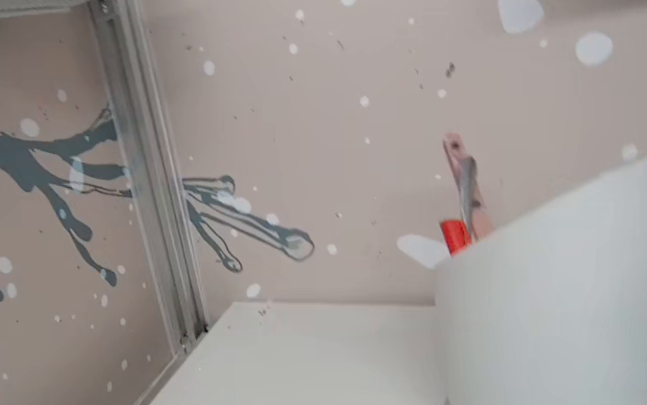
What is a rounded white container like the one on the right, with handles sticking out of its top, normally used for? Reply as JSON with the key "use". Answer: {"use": "holding utensils or tools"}
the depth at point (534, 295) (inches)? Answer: 11.9 in.
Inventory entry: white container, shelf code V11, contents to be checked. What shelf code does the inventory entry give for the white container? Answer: The shelf code given for the white container is V11.
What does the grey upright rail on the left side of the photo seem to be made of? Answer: It seems to be made of metal.
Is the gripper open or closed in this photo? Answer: Can't tell, no gripper visible
